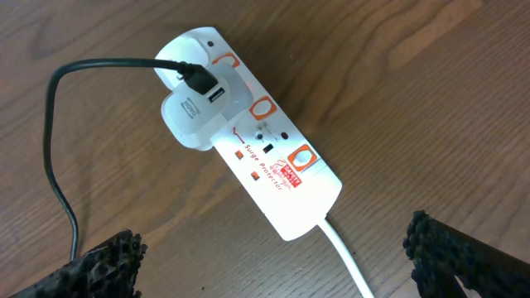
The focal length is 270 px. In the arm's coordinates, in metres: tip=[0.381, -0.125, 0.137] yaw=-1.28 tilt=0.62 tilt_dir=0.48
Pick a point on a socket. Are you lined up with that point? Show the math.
Socket: pixel (273, 166)
Spot straight below the gripper: (283, 219)
Offset right in the picture: about -0.008 m
Offset up in the picture: about 0.042 m
Picture right, in the arm's axes = (cos(yaw), sin(yaw)) = (cos(-1.28), sin(-1.28)) = (0.287, -0.958)
Picture up, in the arm's axes = (-sin(yaw), cos(yaw)) = (0.958, 0.287)
Move = offset right * picture right + offset up * picture up = -0.008 * (0.287, -0.958) + 0.042 * (0.958, 0.287) = (0.038, 0.020) m
Target = tip + move = (0.381, -0.125) + (0.038, 0.020) = (0.419, -0.105) m
Distance to move = sqrt(0.038^2 + 0.020^2) = 0.043 m
Lined up (within 0.02 m)? 0.043 >= 0.02, so no
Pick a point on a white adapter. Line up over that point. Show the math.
White adapter: pixel (196, 111)
Spot straight below the gripper: (283, 219)
Offset right in the picture: about -0.062 m
Offset up in the picture: about 0.079 m
Picture right, in the arm's axes = (cos(yaw), sin(yaw)) = (cos(-1.28), sin(-1.28)) = (0.287, -0.958)
Picture up, in the arm's axes = (-sin(yaw), cos(yaw)) = (0.958, 0.287)
Move = offset right * picture right + offset up * picture up = -0.062 * (0.287, -0.958) + 0.079 * (0.958, 0.287) = (0.058, 0.082) m
Target = tip + move = (0.381, -0.125) + (0.058, 0.082) = (0.439, -0.043) m
Distance to move = sqrt(0.058^2 + 0.082^2) = 0.100 m
Lined up already (within 0.02 m)? 0.100 >= 0.02, so no
